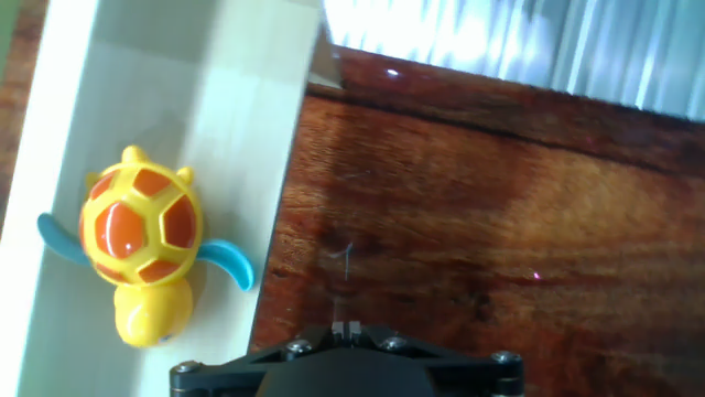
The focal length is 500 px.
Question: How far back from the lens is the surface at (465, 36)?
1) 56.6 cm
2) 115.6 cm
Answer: 1

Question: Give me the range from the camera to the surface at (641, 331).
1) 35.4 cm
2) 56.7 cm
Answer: 2

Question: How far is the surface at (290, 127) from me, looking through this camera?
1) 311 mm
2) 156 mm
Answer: 1

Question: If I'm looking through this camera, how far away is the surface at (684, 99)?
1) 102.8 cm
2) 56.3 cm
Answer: 2

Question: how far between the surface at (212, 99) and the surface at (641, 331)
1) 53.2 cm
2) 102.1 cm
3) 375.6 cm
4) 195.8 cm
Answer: 1

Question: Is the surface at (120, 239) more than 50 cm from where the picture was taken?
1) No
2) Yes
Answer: 1

